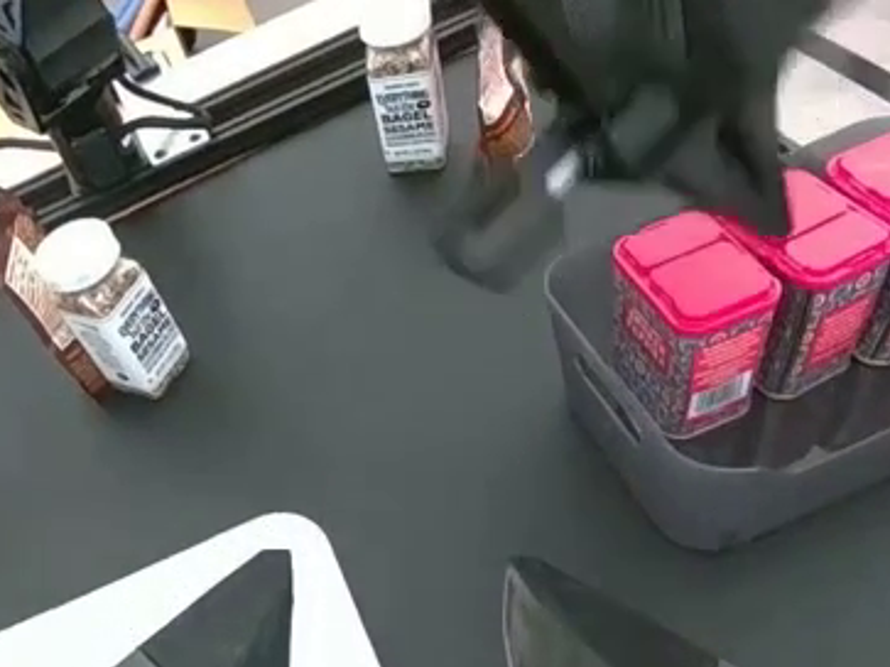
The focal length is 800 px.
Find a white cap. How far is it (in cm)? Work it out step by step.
Location: (77, 253)
Opposite edges: (44, 275), (113, 234)
Apparent size = sqrt((113 - 44)^2 + (275 - 234)^2) = 80 px
Actual size ≈ 4.3 cm
Depth = focal length * actual size / apparent size = 800 * 4.3 / 80 = 43.0 cm
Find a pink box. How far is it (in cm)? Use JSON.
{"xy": [695, 285], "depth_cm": 33.6}
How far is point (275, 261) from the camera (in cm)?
54.7
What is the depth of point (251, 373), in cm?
49.1
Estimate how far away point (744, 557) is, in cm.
35.1
